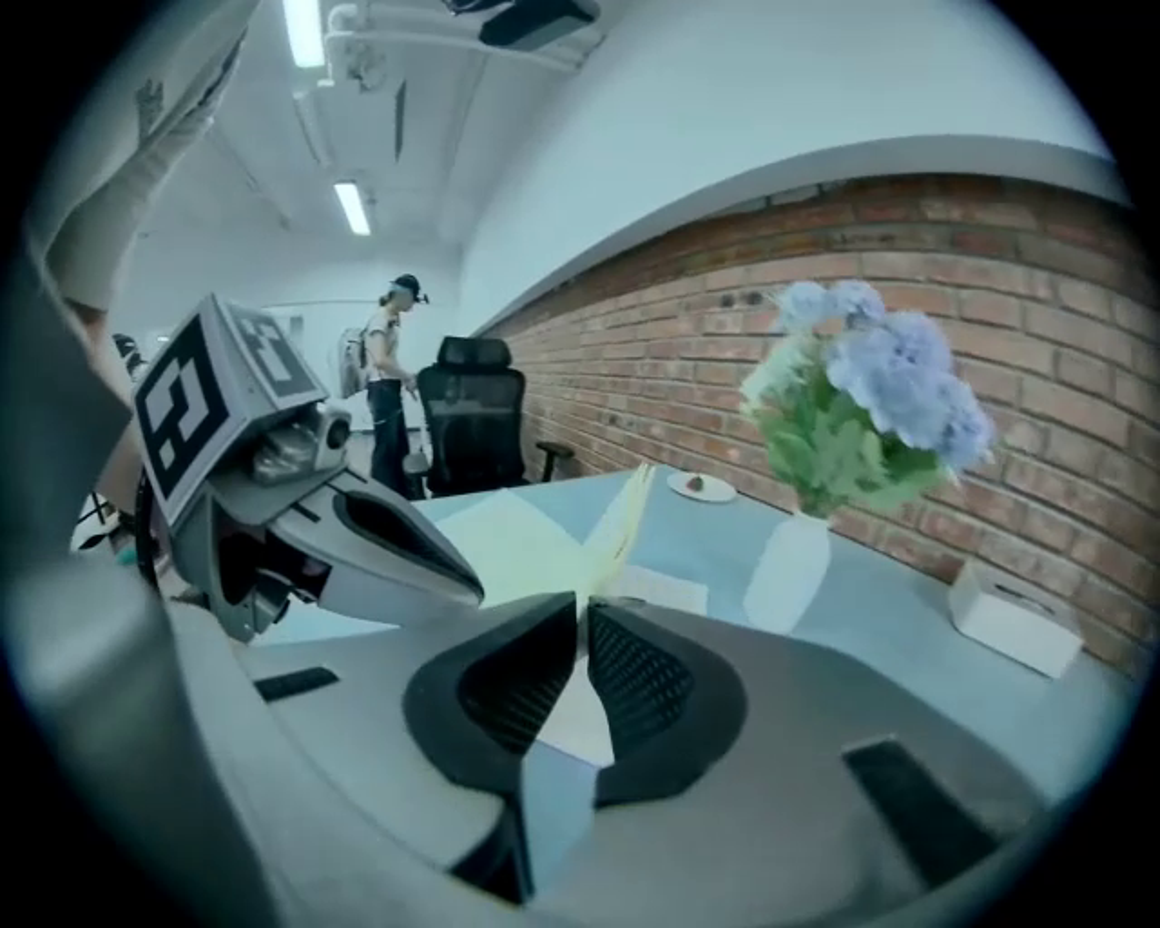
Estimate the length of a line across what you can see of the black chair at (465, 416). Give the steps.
Actual span ≈ 42.9 cm
Opposite edges: (427, 417), (521, 415)
Span in the image = sqrt((521 - 427)^2 + (417 - 415)^2) = 94 px
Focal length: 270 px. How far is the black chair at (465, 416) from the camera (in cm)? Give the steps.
Depth = focal length * actual span / span in the image = 270 * 42.9 / 94 = 123.2 cm
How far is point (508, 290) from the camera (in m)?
1.45
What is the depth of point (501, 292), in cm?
159.8
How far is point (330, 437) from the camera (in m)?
0.11
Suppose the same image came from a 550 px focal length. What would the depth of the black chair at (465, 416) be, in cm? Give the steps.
Depth = focal length * actual span / span in the image = 550 * 42.9 / 94 = 251.0 cm
